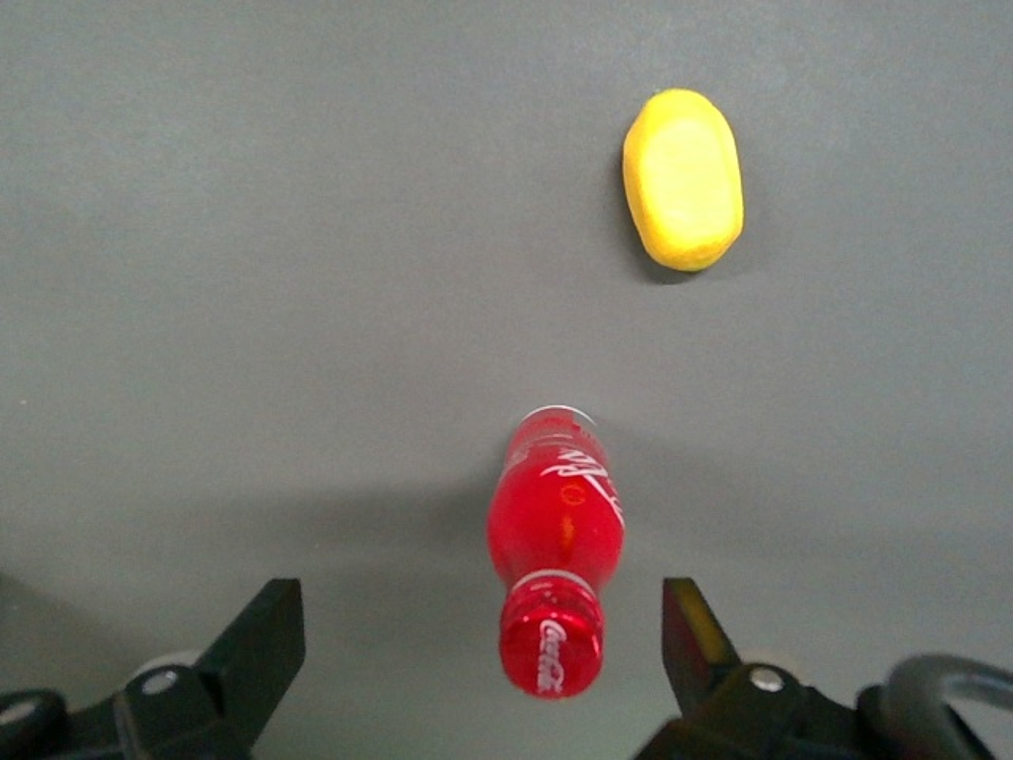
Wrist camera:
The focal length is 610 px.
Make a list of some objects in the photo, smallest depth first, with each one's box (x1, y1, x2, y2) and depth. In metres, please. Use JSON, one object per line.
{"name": "red coca-cola bottle", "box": [488, 407, 624, 698], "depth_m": 0.189}
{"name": "yellow potato", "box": [624, 89, 744, 272], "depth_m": 0.272}

